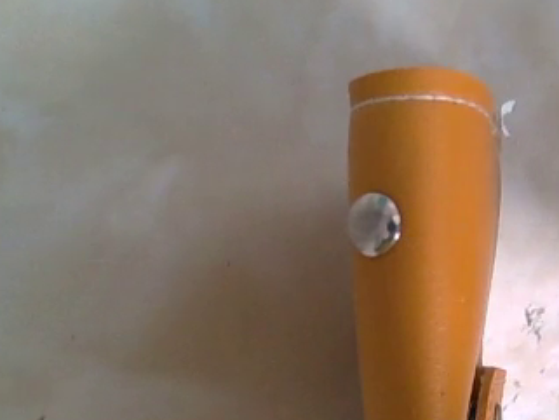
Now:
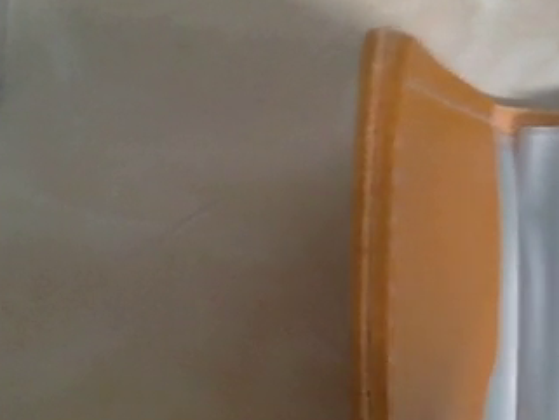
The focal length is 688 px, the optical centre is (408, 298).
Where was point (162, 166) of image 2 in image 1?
out of view
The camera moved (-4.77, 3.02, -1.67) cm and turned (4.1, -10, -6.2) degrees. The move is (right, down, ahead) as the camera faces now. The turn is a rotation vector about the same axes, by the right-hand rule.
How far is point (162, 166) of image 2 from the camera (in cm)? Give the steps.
In image 1: out of view, so can't triangulate
Depth ~ 9.4 cm
